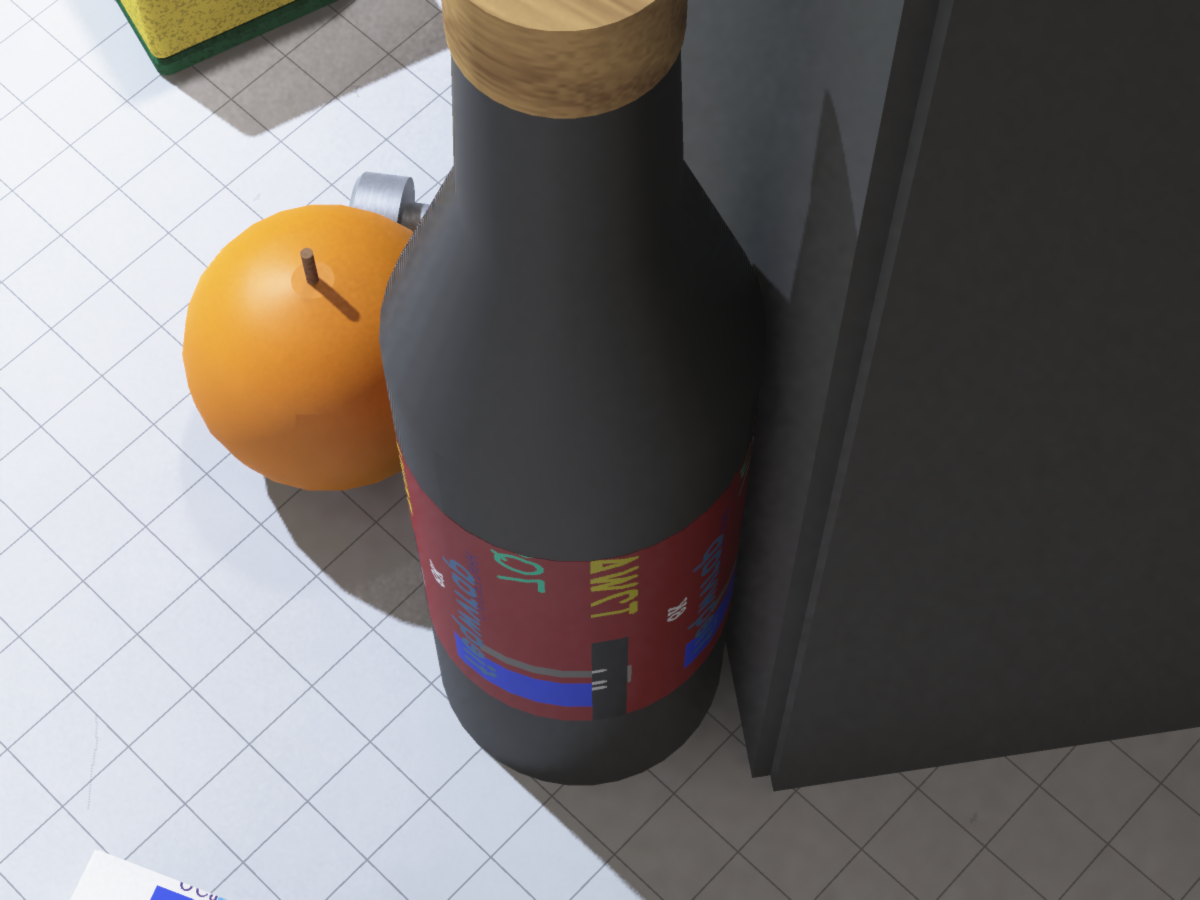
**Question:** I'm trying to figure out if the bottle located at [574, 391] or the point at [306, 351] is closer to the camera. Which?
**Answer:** The bottle located at [574, 391].

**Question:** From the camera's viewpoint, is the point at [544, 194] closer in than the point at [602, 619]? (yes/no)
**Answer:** Yes.

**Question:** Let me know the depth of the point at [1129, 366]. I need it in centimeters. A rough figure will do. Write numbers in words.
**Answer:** Thirty centimetres.

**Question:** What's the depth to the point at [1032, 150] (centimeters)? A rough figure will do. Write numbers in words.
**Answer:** Twenty-four centimetres.

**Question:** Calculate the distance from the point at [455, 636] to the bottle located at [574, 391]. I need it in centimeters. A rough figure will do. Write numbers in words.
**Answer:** Ten centimetres.

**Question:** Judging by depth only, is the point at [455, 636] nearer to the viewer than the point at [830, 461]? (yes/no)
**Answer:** No.

